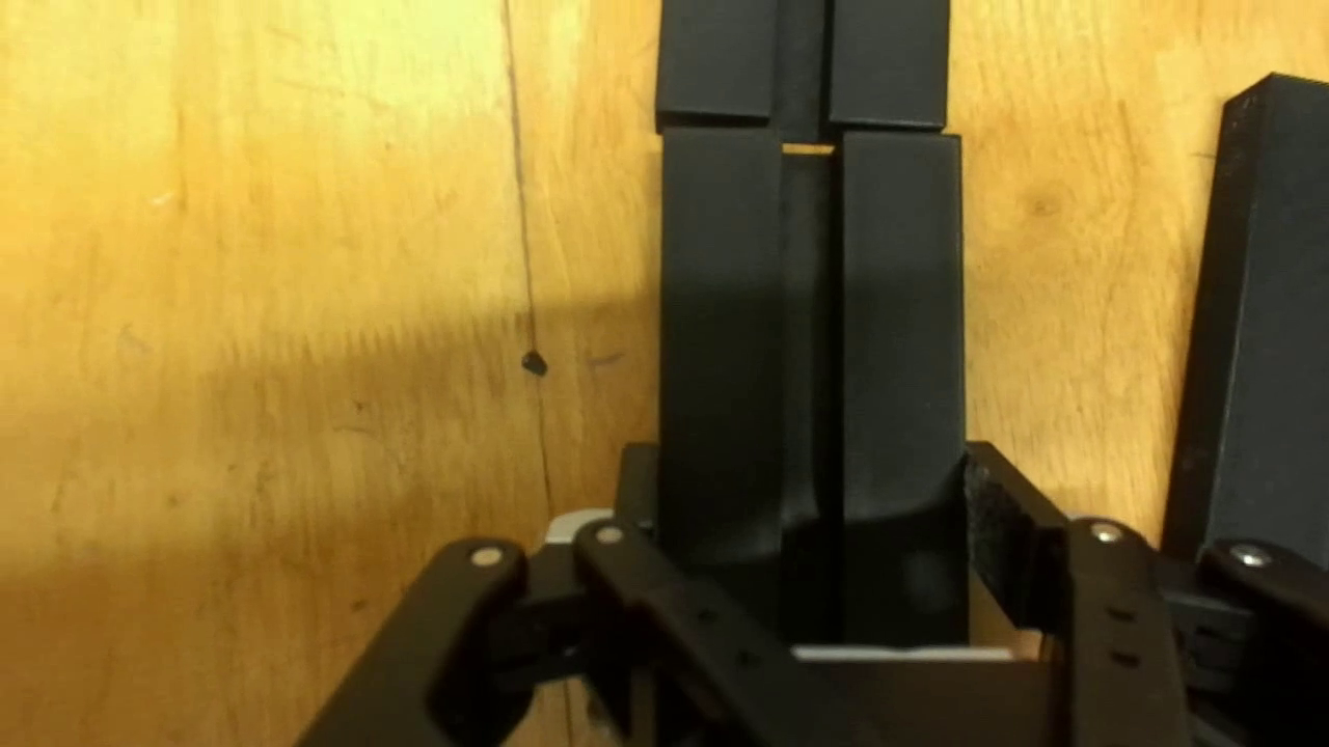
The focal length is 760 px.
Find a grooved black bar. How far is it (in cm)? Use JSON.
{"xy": [888, 34], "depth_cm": 16.5}
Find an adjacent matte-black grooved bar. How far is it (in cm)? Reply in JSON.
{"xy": [722, 356], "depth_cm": 15.5}
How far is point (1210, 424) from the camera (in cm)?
16.3
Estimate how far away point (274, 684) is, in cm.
16.7
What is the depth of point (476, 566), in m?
0.108
